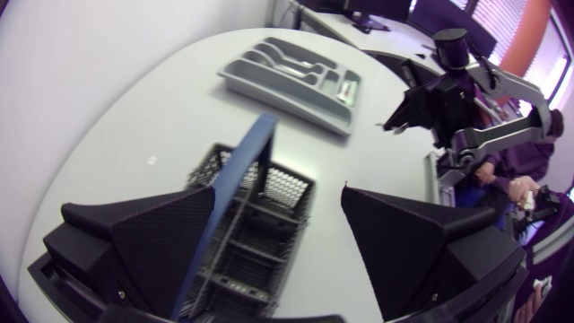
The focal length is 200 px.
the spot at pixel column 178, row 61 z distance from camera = 57.7 cm
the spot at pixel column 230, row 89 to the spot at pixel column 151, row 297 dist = 51.1 cm
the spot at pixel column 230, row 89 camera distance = 50.8 cm
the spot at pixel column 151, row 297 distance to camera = 4.5 cm
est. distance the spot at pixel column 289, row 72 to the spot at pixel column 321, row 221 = 40.7 cm
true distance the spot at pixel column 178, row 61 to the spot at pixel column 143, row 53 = 12.6 cm
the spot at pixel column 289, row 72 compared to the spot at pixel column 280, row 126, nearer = the spot at pixel column 280, row 126
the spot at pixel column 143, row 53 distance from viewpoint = 49.5 cm
